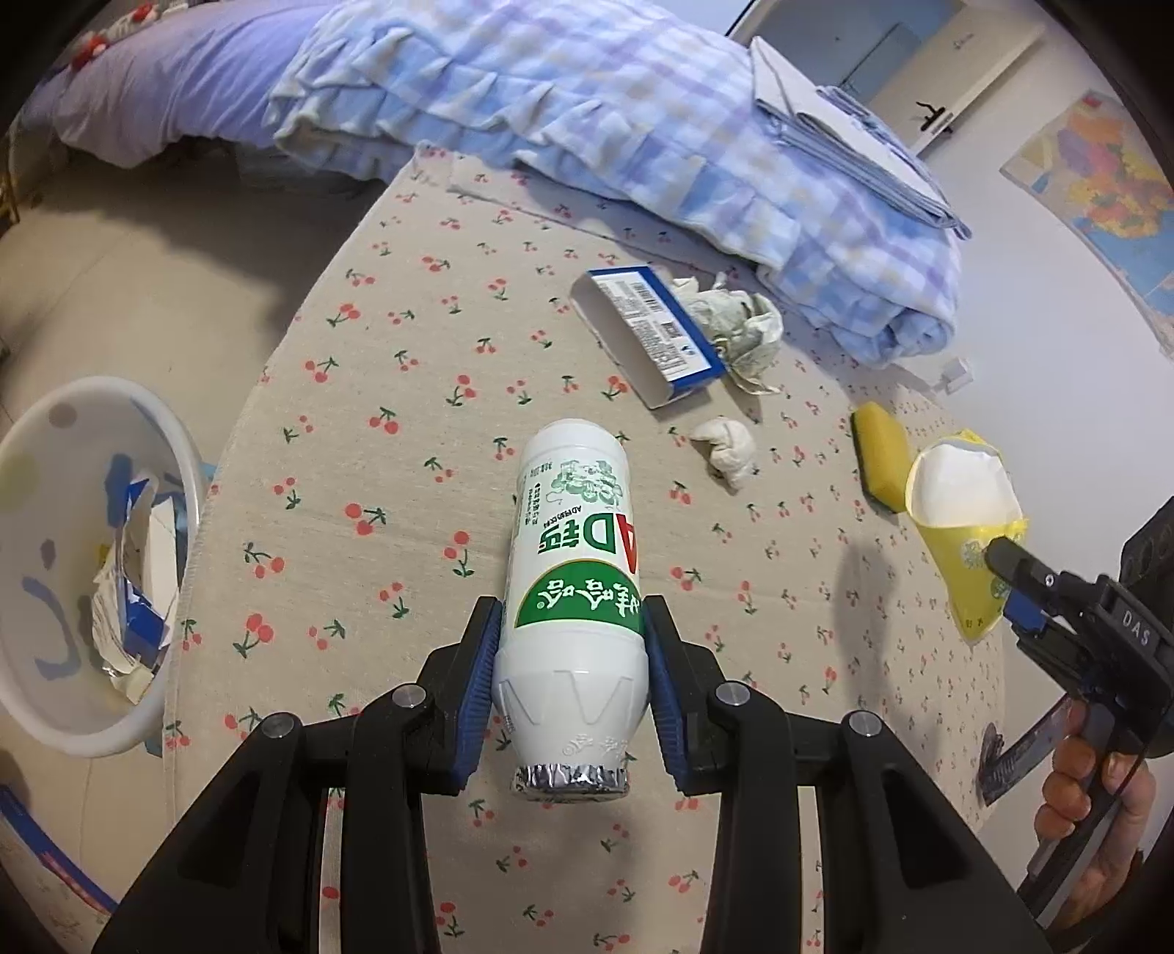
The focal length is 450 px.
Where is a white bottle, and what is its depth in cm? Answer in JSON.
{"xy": [572, 664], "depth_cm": 8.3}
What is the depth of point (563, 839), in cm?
14.7
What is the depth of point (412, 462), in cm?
18.6
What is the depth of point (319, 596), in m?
0.150
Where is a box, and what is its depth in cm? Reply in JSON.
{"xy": [642, 326], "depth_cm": 24.3}
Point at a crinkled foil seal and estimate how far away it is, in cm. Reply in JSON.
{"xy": [540, 783], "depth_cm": 7.3}
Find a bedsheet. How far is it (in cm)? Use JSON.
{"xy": [360, 511], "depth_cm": 16.9}
